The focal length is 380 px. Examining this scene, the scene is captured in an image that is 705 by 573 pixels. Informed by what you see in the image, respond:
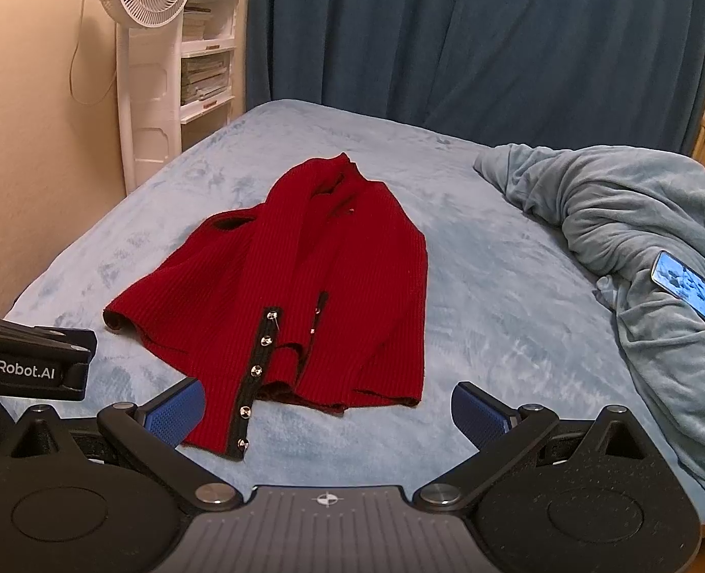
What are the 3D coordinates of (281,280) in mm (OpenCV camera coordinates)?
(-88, -7, 471)

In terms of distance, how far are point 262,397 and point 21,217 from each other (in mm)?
933

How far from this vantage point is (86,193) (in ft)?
3.313

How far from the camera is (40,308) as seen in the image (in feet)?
1.315

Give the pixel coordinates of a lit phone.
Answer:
(686, 292)

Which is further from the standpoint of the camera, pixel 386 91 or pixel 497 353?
pixel 386 91

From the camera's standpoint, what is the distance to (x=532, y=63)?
1.196m

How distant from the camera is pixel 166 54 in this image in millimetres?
920

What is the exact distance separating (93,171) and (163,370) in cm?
102.9

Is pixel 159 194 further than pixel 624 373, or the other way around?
pixel 159 194

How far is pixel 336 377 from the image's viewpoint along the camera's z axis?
0.409 m

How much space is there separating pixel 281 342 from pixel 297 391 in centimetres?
5.5

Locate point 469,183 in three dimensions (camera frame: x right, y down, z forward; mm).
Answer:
(353, -308, 1080)

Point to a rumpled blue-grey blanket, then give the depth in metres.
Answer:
(638, 237), 0.614 metres

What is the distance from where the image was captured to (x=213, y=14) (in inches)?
44.62

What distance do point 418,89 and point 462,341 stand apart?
3.996 ft

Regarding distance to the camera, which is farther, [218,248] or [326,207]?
[326,207]

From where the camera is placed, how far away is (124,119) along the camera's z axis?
35.23 inches

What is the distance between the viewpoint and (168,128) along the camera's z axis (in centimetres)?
108.2
